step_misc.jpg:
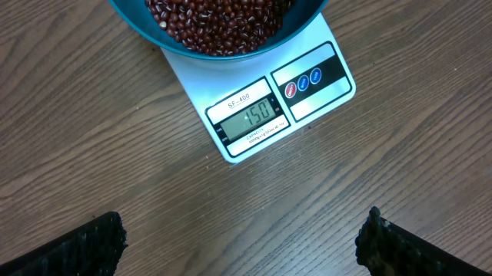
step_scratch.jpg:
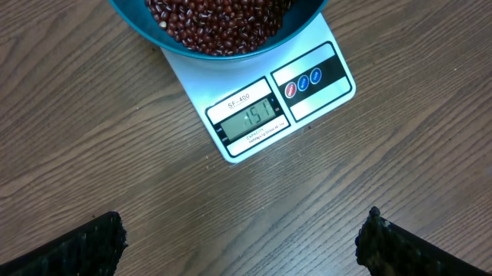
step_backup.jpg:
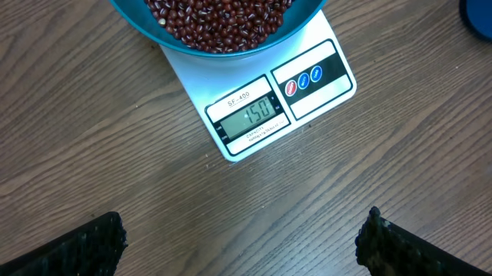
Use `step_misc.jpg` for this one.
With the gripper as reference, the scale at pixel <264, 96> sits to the right.
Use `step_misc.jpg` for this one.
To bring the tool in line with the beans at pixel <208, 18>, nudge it left.
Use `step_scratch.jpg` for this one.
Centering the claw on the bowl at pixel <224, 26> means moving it 1.8 cm left and 6.5 cm up.
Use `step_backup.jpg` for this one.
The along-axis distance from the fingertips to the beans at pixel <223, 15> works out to 15.4 cm.
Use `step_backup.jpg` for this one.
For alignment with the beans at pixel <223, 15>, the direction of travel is left.
